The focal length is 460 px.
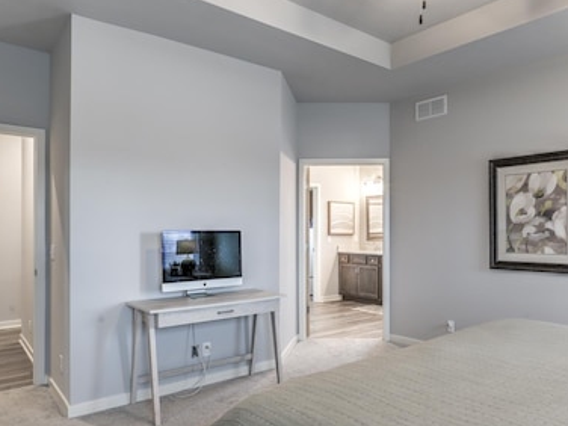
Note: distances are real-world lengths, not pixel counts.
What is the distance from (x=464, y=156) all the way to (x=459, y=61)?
90 centimetres

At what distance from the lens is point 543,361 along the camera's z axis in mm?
1701

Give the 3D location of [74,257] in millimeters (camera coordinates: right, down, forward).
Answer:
(-1347, 302, 3308)

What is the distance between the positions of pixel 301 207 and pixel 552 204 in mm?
2562

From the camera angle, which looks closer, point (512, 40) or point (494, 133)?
point (512, 40)

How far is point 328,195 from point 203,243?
4781mm

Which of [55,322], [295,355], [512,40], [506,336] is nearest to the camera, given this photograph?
[506,336]

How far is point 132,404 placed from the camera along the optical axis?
3404 millimetres

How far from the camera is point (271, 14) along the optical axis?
3.31 m

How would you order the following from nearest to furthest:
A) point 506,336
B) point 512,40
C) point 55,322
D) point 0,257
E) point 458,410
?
point 458,410 → point 506,336 → point 512,40 → point 55,322 → point 0,257

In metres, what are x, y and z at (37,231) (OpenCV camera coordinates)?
(-1.94, 0.16, 4.09)

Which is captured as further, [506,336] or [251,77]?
[251,77]

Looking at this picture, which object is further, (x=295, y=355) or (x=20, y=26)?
(x=295, y=355)

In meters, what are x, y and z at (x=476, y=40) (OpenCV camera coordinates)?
(1.43, -1.28, 3.26)

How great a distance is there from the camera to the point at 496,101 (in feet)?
12.7

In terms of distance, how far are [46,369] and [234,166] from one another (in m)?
2.23

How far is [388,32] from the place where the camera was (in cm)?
376

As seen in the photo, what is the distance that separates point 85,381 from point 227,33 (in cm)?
261

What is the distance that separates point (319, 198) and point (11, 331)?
464cm

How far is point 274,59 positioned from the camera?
395cm

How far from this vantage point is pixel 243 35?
3.51m

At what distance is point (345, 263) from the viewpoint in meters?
8.00

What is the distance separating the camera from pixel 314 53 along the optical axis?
12.2 feet
